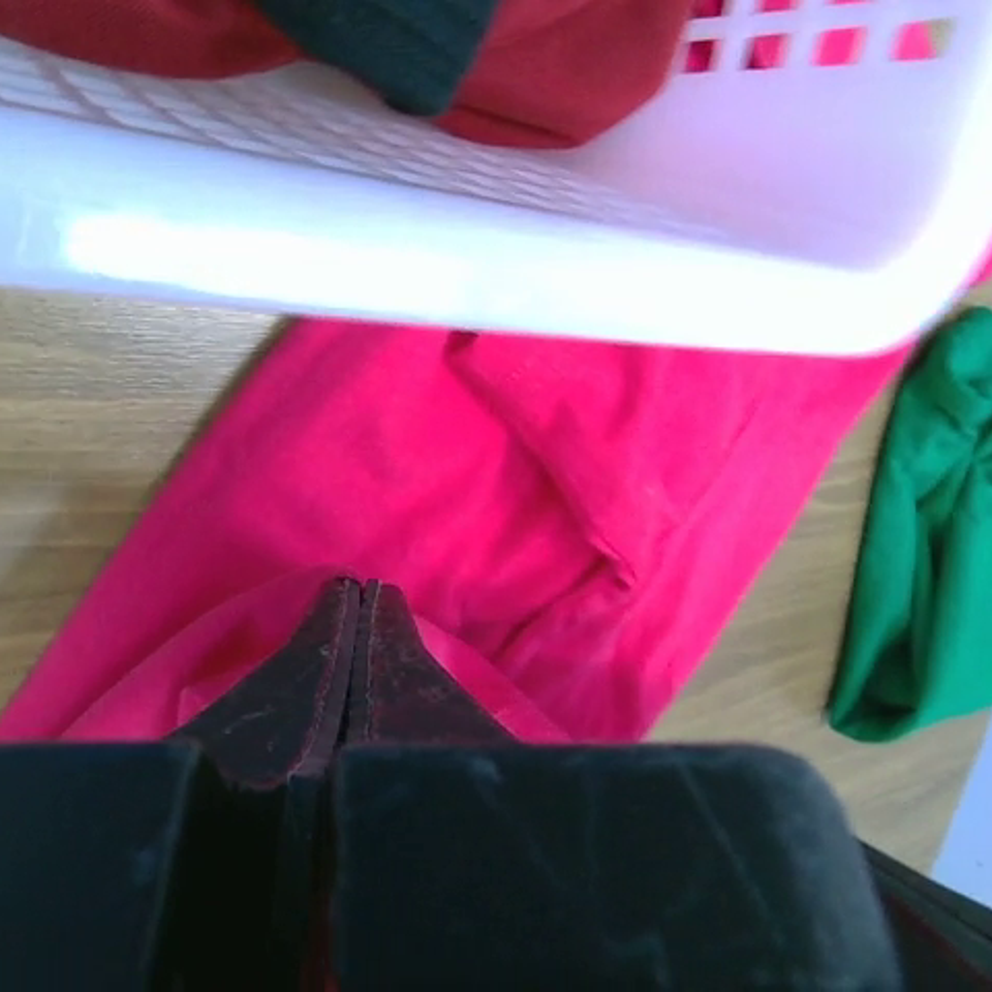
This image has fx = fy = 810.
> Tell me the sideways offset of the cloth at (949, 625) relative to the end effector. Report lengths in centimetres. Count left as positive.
-25.4
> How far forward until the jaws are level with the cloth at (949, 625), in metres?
0.102
